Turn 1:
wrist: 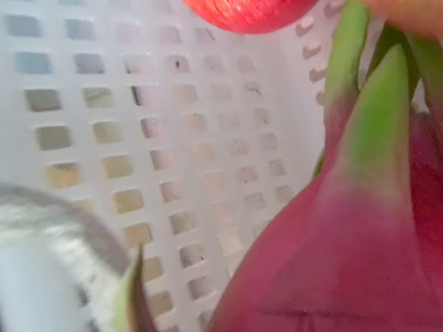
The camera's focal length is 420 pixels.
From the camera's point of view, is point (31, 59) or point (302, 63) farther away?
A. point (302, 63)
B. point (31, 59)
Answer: A. point (302, 63)
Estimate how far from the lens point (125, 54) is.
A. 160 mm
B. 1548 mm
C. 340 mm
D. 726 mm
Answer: A. 160 mm
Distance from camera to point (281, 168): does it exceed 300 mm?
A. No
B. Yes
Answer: A. No
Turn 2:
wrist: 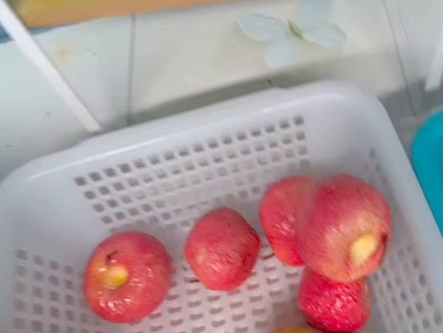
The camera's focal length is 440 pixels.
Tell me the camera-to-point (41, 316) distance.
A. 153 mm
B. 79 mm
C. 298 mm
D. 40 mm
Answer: C. 298 mm
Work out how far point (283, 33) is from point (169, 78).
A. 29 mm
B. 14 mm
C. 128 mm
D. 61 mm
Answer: C. 128 mm
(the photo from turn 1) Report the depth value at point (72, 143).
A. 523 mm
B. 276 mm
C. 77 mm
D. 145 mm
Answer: D. 145 mm
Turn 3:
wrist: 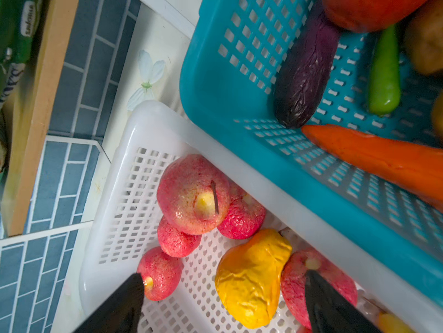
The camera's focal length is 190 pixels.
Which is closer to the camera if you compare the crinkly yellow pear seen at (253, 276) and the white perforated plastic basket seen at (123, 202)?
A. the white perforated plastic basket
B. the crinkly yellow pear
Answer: B. the crinkly yellow pear
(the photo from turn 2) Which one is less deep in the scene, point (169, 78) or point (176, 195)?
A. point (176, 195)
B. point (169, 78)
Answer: A. point (176, 195)
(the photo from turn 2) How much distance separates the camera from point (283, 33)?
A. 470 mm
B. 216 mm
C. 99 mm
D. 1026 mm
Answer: A. 470 mm
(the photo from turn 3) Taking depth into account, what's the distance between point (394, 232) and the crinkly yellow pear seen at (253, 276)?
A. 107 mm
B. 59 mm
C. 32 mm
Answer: A. 107 mm
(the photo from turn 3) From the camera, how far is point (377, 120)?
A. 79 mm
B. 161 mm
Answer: B. 161 mm
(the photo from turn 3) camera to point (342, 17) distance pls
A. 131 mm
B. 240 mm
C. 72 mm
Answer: A. 131 mm
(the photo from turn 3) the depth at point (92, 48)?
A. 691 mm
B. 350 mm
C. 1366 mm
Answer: B. 350 mm
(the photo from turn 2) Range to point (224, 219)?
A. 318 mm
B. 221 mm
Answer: A. 318 mm
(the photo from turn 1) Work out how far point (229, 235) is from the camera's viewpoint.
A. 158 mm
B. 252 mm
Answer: A. 158 mm
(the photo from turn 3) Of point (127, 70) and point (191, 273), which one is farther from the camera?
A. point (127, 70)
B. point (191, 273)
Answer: A. point (127, 70)
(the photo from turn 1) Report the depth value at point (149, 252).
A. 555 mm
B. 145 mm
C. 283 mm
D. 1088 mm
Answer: B. 145 mm
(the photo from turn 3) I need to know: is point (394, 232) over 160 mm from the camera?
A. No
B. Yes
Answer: A. No
